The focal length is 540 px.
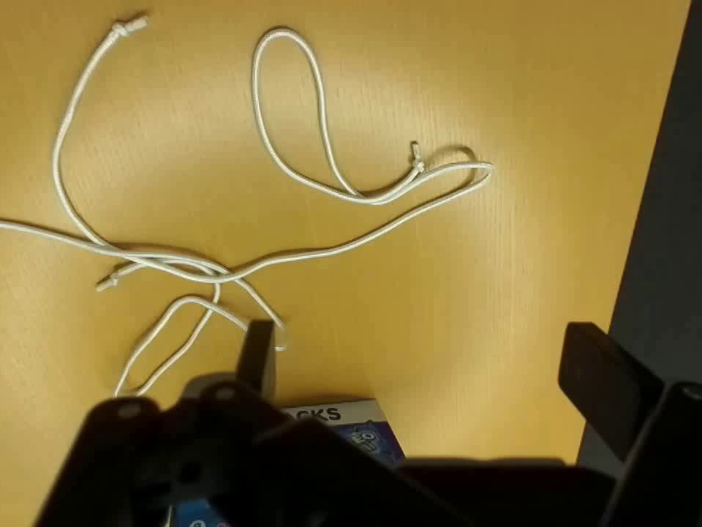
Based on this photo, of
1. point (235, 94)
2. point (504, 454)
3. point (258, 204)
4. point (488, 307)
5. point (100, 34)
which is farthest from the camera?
point (504, 454)

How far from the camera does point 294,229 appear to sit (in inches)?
20.36

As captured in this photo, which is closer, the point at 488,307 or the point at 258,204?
the point at 258,204

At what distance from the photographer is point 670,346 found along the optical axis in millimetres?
2057

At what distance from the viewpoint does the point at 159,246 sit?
0.49 metres

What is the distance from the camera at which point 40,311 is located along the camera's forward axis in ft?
1.62

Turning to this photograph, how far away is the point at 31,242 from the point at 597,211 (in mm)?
562

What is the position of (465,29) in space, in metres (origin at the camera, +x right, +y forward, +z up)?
(0.097, 0.463, 0.199)

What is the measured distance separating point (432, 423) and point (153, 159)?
1.546ft

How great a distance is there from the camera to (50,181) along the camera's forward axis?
0.44m

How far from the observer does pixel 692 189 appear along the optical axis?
5.691 feet

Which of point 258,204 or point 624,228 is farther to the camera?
point 624,228

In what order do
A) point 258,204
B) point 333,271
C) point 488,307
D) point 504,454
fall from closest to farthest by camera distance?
point 258,204 < point 333,271 < point 488,307 < point 504,454

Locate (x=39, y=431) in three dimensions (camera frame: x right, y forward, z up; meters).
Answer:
(-0.335, 0.559, -0.181)

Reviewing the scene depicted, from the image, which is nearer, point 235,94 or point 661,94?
point 235,94

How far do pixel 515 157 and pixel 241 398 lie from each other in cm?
47.9

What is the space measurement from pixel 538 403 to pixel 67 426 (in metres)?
0.58

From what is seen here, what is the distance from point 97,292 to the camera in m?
0.50

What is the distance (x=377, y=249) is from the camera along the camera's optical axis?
0.55 meters

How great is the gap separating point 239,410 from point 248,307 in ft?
1.47

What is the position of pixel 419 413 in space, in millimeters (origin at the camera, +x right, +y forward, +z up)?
(85, 682, -189)

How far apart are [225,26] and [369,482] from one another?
412mm

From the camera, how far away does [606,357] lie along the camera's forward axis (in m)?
0.14
